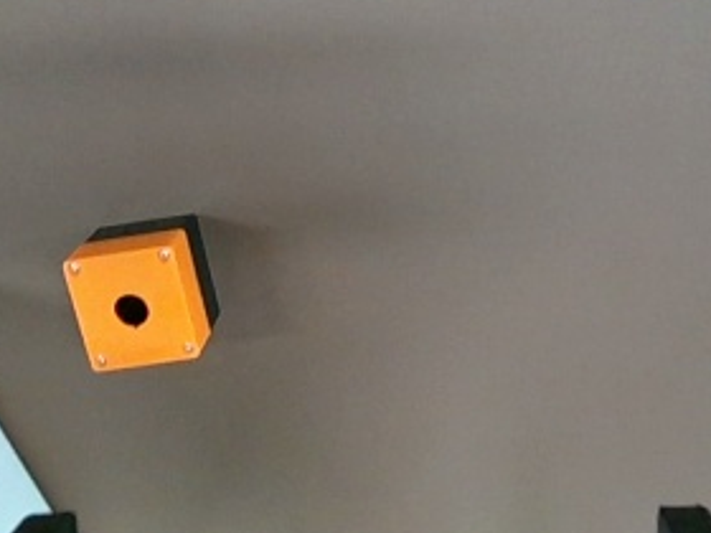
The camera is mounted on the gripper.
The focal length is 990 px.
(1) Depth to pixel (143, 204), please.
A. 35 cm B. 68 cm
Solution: B
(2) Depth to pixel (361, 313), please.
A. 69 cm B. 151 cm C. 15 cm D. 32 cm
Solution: A
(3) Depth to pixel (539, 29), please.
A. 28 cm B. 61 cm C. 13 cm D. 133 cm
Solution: B
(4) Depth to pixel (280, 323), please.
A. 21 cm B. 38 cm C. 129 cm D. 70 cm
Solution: D
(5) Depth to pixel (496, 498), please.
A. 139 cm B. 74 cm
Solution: B
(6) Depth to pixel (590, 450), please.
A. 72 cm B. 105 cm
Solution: A
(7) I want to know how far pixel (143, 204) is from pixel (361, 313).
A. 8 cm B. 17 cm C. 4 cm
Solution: B
